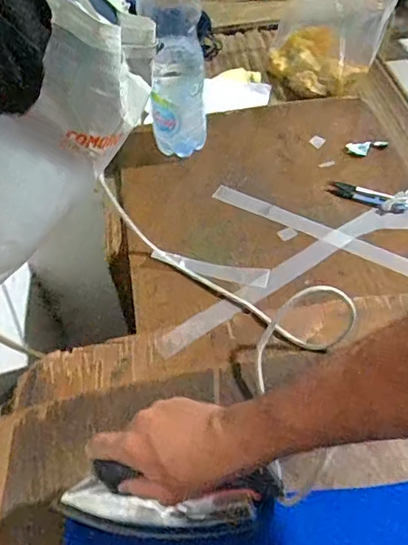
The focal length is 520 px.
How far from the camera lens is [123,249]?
754mm

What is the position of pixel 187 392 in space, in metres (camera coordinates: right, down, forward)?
(-0.019, 0.140, 0.611)

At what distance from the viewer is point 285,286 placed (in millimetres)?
689

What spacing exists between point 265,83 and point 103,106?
71.5cm

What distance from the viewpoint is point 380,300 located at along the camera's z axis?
0.67 meters

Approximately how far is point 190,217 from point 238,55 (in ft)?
1.56

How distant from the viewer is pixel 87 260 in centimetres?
93.5

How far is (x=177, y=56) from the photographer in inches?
28.74

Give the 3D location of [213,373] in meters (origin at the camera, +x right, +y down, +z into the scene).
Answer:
(0.011, 0.120, 0.622)

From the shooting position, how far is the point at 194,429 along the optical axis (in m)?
0.43

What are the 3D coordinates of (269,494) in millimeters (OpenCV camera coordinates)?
(64, 218, 521)

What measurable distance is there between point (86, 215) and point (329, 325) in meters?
0.44

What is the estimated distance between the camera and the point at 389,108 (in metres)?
0.92

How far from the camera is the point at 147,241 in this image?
730 millimetres

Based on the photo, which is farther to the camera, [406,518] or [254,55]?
[254,55]

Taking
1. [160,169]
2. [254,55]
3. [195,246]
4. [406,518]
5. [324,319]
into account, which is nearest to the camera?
[406,518]

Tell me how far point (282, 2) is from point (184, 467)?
1.12 metres

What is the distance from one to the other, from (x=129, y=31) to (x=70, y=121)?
8.2cm

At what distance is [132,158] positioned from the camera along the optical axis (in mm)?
834

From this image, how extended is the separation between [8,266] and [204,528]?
1.042 ft

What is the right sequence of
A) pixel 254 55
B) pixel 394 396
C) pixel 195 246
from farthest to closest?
pixel 254 55 > pixel 195 246 > pixel 394 396

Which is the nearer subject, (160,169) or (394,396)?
(394,396)

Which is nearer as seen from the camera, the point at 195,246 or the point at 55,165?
the point at 55,165
